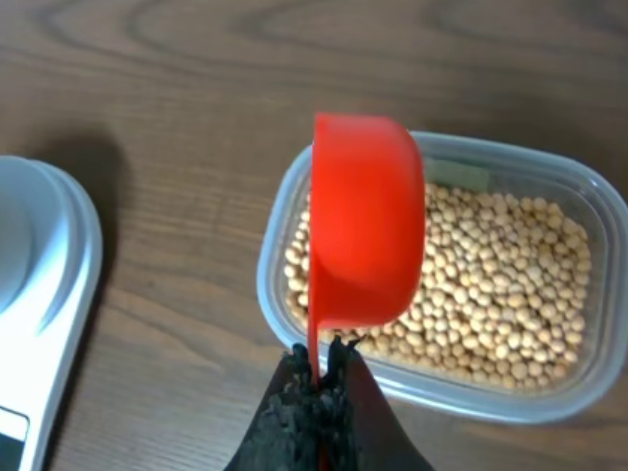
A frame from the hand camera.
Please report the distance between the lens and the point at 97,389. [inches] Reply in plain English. In camera coordinates, the point at 97,389 has a depth of 12.4 inches.
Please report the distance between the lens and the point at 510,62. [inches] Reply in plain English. In camera coordinates, the point at 510,62 has a depth of 12.1 inches.
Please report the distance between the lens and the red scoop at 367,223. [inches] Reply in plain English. In camera coordinates, the red scoop at 367,223 has a depth of 3.7 inches.
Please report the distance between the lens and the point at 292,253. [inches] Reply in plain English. In camera coordinates, the point at 292,253 has a depth of 9.4 inches.
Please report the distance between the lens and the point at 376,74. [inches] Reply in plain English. In camera coordinates, the point at 376,74 has a depth of 12.9 inches.
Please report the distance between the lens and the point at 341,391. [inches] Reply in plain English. In camera coordinates, the point at 341,391 has a depth of 3.1 inches.
